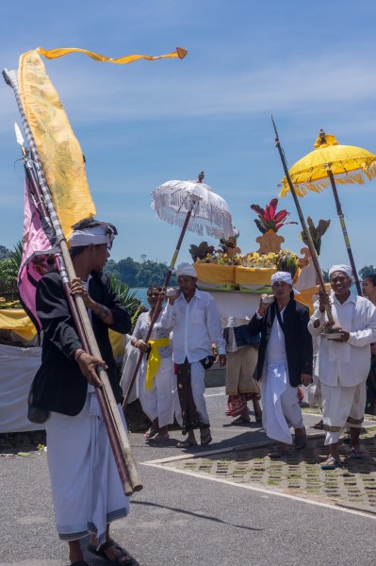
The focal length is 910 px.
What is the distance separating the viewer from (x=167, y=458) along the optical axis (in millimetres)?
9047

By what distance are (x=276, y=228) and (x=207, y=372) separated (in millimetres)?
2993

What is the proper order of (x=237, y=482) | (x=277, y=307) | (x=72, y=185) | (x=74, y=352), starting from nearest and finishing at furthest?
(x=74, y=352)
(x=72, y=185)
(x=237, y=482)
(x=277, y=307)

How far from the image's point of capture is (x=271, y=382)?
950 cm

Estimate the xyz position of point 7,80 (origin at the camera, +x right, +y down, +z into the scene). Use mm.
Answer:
(-1298, -1450, 6543)

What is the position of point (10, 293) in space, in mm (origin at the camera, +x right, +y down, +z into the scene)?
(-2267, 139, 11672)

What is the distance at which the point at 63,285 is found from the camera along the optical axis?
5496mm

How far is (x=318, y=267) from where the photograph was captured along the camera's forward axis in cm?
875

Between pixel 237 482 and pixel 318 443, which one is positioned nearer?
pixel 237 482

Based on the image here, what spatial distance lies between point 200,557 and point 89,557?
732 mm

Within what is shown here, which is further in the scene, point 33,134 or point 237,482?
point 237,482

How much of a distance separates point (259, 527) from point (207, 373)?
412 inches

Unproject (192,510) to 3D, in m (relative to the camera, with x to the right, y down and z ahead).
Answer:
(0.04, 1.70, 6.83)

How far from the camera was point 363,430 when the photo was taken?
10.8m

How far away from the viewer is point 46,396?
18.0 feet

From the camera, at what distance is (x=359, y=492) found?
24.6 feet

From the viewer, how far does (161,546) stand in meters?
5.91

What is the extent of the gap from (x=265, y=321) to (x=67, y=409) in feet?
14.8

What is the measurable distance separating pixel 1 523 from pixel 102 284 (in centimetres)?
195

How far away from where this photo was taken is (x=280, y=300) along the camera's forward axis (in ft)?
31.6

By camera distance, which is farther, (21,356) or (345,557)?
(21,356)

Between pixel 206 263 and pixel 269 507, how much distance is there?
17.9ft

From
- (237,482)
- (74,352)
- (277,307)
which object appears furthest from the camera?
(277,307)
